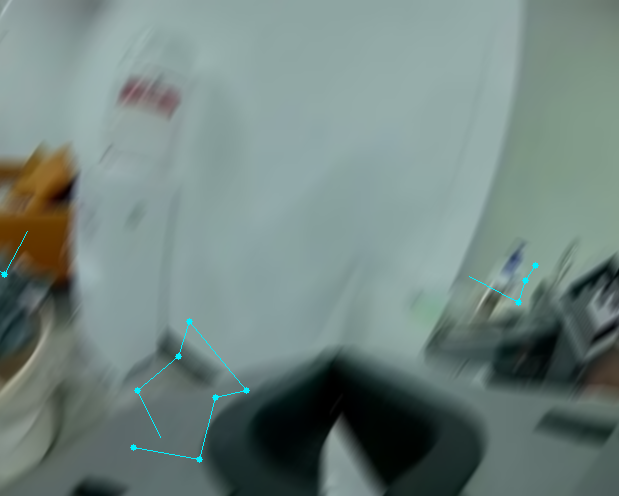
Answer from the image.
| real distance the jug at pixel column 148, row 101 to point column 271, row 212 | 575 millimetres |
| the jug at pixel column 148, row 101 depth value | 600 millimetres |
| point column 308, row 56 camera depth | 604 millimetres |
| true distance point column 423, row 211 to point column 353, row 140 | 276 millimetres |
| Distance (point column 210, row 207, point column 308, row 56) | 610 millimetres |
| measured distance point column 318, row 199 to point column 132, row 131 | 673 millimetres |
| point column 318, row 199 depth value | 647 millimetres |
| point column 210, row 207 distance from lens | 796 millimetres |
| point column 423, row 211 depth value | 546 millimetres |
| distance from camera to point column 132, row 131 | 627 millimetres |
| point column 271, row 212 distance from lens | 706 millimetres |
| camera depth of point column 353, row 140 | 591 millimetres |
